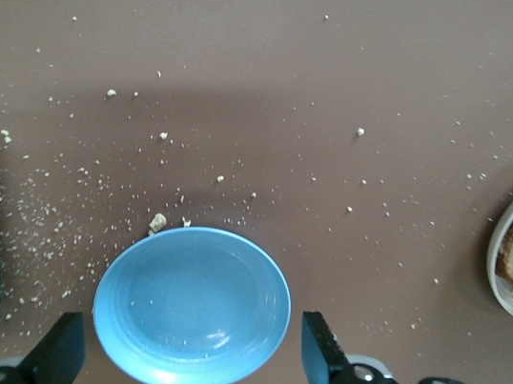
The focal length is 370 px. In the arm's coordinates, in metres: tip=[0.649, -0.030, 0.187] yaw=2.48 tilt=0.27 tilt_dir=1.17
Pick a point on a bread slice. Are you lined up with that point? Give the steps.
Bread slice: at (505, 250)
Going straight down, the gripper lands at: (191, 175)
Offset right in the image ≈ 0.320 m
Offset up in the image ≈ -0.087 m
Image right, in the arm's axes = (cos(yaw), sin(yaw)) = (cos(2.48), sin(2.48)) = (-0.789, 0.614)
Image up, in the arm's axes = (-sin(yaw), cos(yaw)) = (-0.614, -0.789)
Move = offset right × image right + offset up × image up = 0.320 × (-0.789, 0.614) + (-0.087) × (-0.614, -0.789) = (-0.199, 0.265) m
New position = tip + move = (0.649, -0.030) + (-0.199, 0.265) = (0.450, 0.235) m
Length of the move = √((-0.199)² + 0.265²) = 0.331 m
Lined up (within 0.02 m)? 0.331 ≥ 0.02, so no
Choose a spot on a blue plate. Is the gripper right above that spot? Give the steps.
Blue plate: at (192, 305)
Going straight down, the gripper lands at: (191, 175)
Offset right in the image ≈ -0.006 m
Offset up in the image ≈ -0.143 m
Image right, in the arm's axes = (cos(yaw), sin(yaw)) = (cos(2.48), sin(2.48)) = (-0.789, 0.614)
Image up, in the arm's axes = (-sin(yaw), cos(yaw)) = (-0.614, -0.789)
Move = offset right × image right + offset up × image up = -0.006 × (-0.789, 0.614) + (-0.143) × (-0.614, -0.789) = (0.093, 0.109) m
New position = tip + move = (0.649, -0.030) + (0.093, 0.109) = (0.742, 0.079) m
Length of the move = √(0.093² + 0.109²) = 0.143 m
Lined up (within 0.02 m)? 0.143 ≥ 0.02, so no
